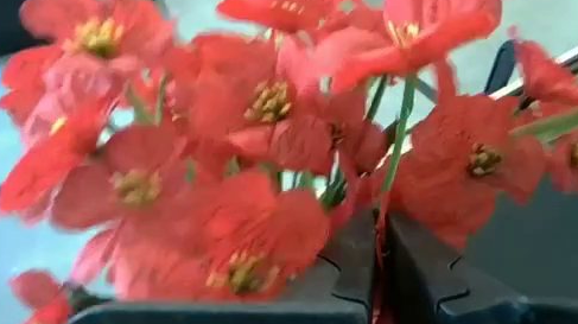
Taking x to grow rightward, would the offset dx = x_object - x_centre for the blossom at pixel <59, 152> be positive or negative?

negative

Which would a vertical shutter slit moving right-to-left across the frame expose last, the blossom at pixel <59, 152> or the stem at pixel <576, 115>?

the blossom

